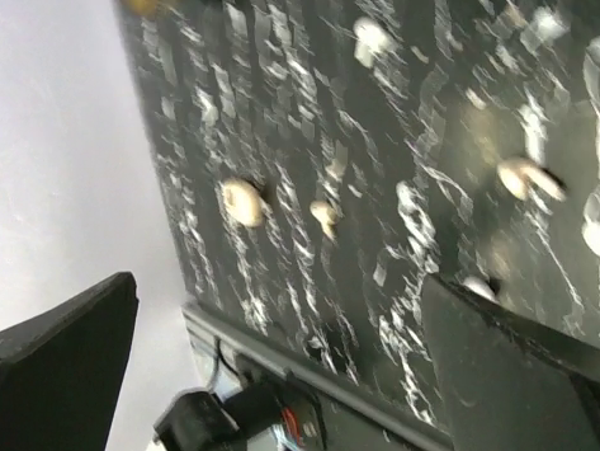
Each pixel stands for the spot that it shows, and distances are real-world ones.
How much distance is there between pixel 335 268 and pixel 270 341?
0.681ft

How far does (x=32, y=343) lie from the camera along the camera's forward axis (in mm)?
88

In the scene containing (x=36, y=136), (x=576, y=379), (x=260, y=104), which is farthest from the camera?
(x=36, y=136)

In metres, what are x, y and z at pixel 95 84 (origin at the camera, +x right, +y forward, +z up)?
(-0.322, 0.763, 0.222)

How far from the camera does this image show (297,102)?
0.433m

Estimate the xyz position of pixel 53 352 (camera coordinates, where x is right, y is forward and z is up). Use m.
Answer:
(-0.047, 0.094, -0.024)

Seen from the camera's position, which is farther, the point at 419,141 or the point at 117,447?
the point at 117,447

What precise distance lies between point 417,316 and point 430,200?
100 millimetres

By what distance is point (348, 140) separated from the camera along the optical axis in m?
0.394

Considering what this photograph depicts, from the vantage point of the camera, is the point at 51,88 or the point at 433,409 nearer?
the point at 433,409

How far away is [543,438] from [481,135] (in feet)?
0.798

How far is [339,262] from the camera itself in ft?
1.493

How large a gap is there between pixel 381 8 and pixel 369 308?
24.3cm

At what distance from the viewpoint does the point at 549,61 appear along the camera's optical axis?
251 millimetres

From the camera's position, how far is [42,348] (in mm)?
89

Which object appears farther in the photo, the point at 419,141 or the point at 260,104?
the point at 260,104

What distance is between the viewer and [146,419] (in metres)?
0.883

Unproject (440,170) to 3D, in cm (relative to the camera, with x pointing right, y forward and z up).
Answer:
(9.2, 32.9, 3.6)

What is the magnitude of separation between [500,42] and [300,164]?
0.222m

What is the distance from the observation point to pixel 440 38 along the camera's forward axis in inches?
11.74

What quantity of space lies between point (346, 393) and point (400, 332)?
0.450 feet

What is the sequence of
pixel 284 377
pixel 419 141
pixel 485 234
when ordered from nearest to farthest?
pixel 485 234 < pixel 419 141 < pixel 284 377

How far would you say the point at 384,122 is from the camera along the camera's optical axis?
356mm
